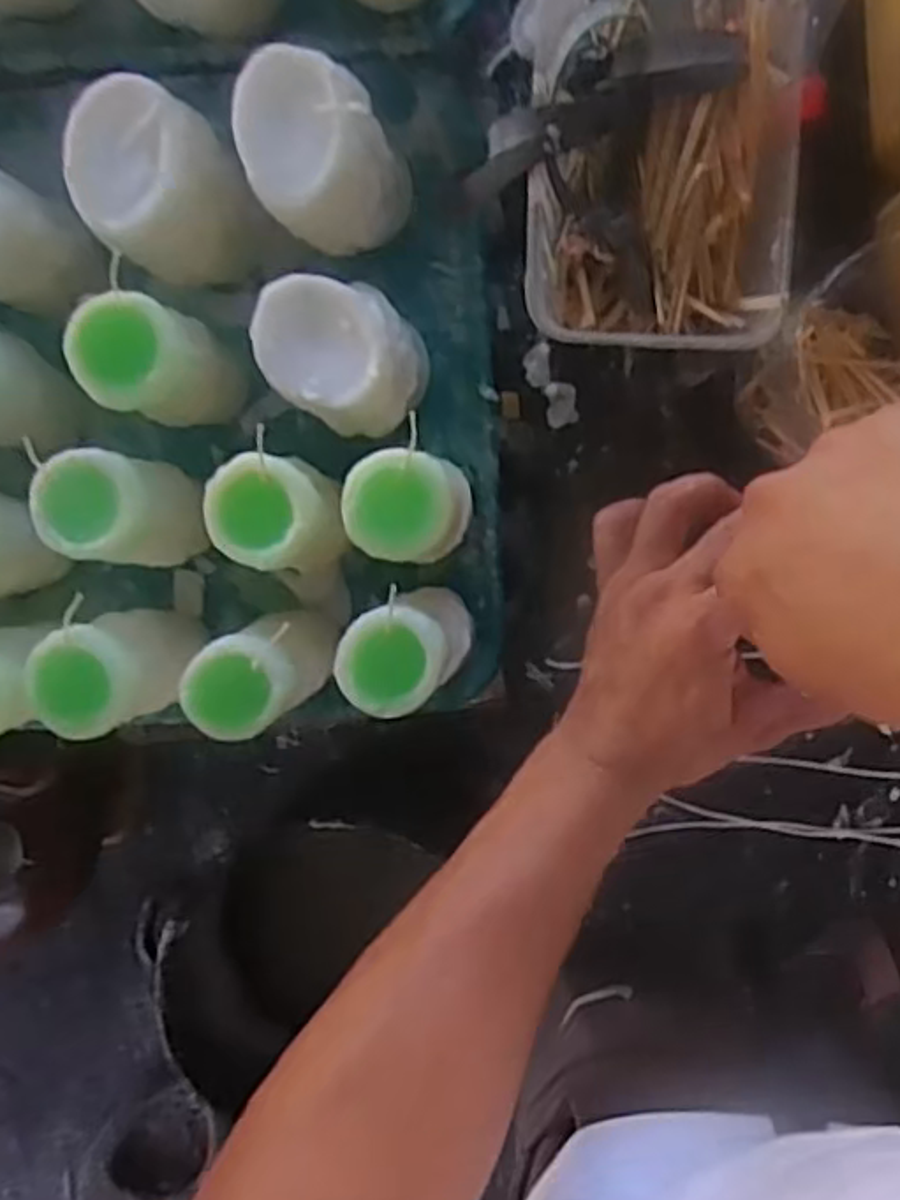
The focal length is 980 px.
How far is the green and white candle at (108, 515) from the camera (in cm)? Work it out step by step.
Endpoints: (28, 498), (202, 515)
Actual size ≈ 9.0 cm
Apparent size = sqrt((202 - 28)^2 + (515 - 498)^2) = 175 px
Depth = focal length * actual size / apparent size = 980 * 9.0 / 175 = 50.4 cm
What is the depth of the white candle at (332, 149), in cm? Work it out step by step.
Endpoints: (261, 47), (367, 251)
Actual size ≈ 11.4 cm
Apparent size = sqrt((367 - 261)^2 + (251 - 47)^2) = 230 px
Depth = focal length * actual size / apparent size = 980 * 11.4 / 230 = 48.6 cm
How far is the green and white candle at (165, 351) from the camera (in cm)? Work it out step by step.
Endpoints: (63, 333), (247, 386)
Actual size ≈ 9.6 cm
Apparent size = sqrt((247 - 63)^2 + (386 - 333)^2) = 191 px
Depth = focal length * actual size / apparent size = 980 * 9.6 / 191 = 49.3 cm
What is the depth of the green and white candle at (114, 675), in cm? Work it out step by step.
Endpoints: (24, 674), (203, 642)
Actual size ≈ 9.5 cm
Apparent size = sqrt((203 - 24)^2 + (674 - 642)^2) = 182 px
Depth = focal length * actual size / apparent size = 980 * 9.5 / 182 = 51.2 cm
